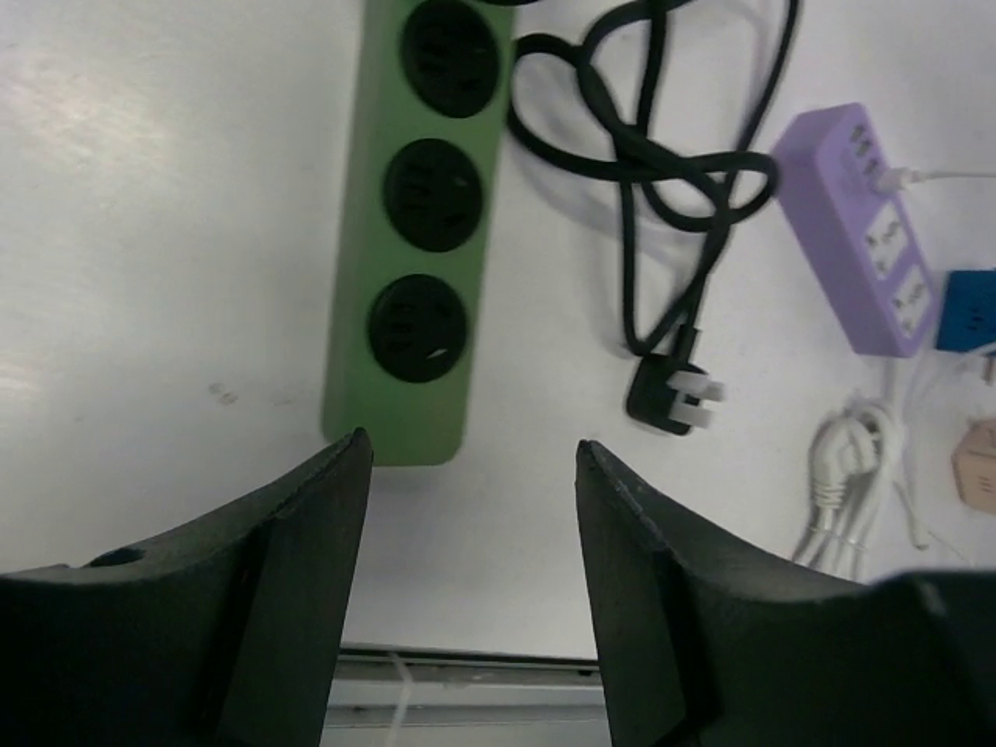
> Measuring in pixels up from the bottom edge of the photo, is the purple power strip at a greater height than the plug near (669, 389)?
yes
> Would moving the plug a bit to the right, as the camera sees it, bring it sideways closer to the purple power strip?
yes
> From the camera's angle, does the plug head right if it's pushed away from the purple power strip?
no
